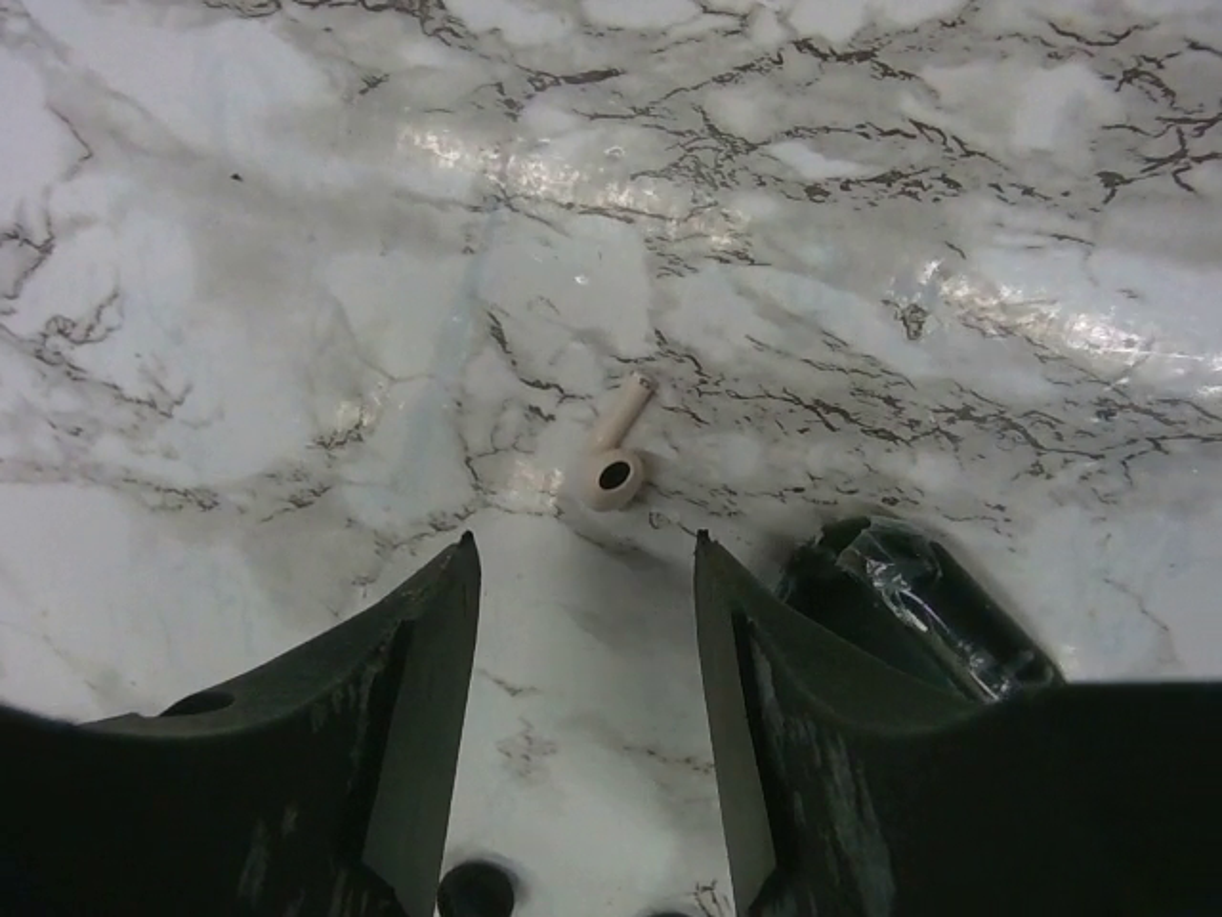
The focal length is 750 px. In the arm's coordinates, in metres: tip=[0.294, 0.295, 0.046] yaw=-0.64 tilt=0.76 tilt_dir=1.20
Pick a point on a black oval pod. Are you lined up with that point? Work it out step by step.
Black oval pod: pixel (917, 602)
Going straight down, the gripper lands at: (621, 528)
Offset right in the image ≈ 0.063 m
Offset up in the image ≈ -0.006 m
Image right, in the arm's axes = (cos(yaw), sin(yaw)) = (cos(-0.64), sin(-0.64)) = (0.802, -0.597)
Image up, in the arm's axes = (-sin(yaw), cos(yaw)) = (0.597, 0.802)
Move = offset right · image right + offset up · image up = 0.063 · (0.802, -0.597) + (-0.006) · (0.597, 0.802) = (0.047, -0.042) m
Target = tip + move = (0.294, 0.295) + (0.047, -0.042) = (0.341, 0.253) m
Length of the move = √(0.047² + (-0.042)²) = 0.063 m
Lined up (within 0.02 m)? 0.063 ≥ 0.02, so no
